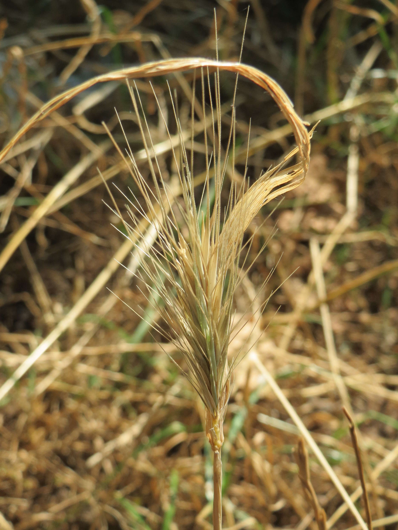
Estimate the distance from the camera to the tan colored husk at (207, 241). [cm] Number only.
13.2

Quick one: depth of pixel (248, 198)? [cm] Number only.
12.8

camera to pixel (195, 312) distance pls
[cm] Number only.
13.5

